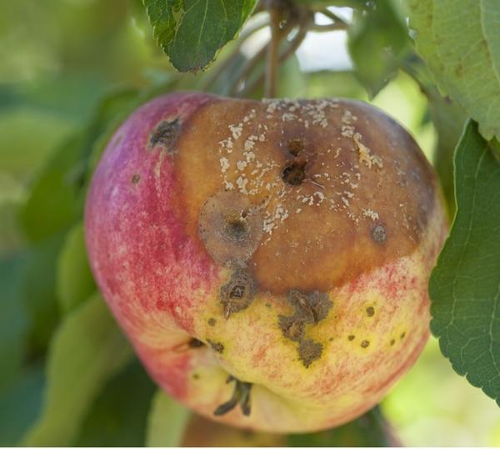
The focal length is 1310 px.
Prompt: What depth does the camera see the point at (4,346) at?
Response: 15.3 inches

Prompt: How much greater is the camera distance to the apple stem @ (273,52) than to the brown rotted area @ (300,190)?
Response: 1.5 inches

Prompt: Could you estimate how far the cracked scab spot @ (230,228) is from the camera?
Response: 9.9 inches

